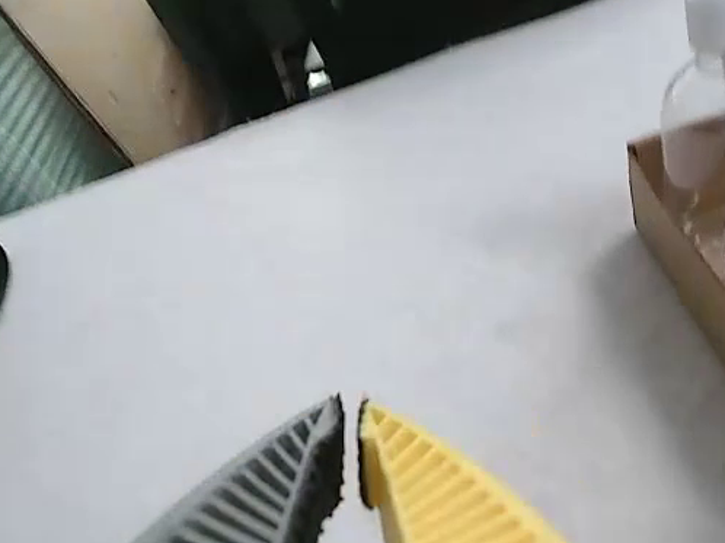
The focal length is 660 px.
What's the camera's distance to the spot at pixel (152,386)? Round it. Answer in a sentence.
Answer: It's roughly 35 cm from the lens.
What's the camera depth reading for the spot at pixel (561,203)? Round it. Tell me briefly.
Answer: Around 33 cm.
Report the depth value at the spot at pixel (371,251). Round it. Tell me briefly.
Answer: Around 35 cm.
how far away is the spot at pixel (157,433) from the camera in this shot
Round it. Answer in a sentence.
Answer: It's about 33 cm away.
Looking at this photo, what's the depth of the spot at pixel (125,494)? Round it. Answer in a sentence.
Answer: Its depth is about 31 cm.
